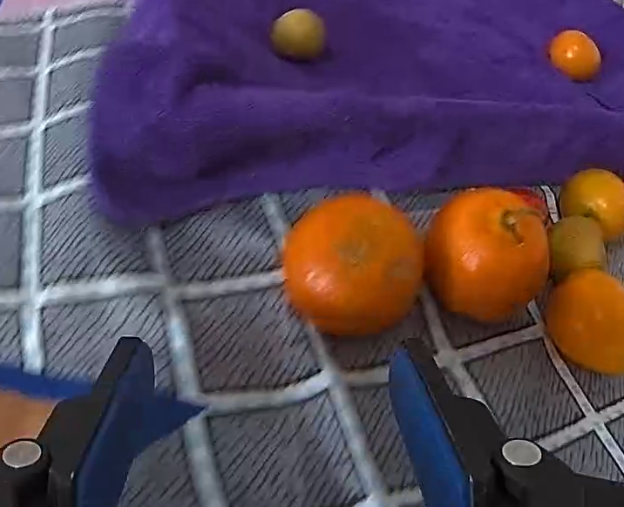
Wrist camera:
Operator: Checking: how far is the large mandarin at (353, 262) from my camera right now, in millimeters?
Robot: 144 millimeters
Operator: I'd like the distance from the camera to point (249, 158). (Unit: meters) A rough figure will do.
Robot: 0.17 meters
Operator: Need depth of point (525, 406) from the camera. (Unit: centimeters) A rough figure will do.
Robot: 15 centimeters
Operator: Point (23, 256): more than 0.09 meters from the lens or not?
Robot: Yep
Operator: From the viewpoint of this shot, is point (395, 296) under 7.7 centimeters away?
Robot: Nope
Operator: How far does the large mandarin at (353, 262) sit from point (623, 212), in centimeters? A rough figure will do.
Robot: 13 centimeters
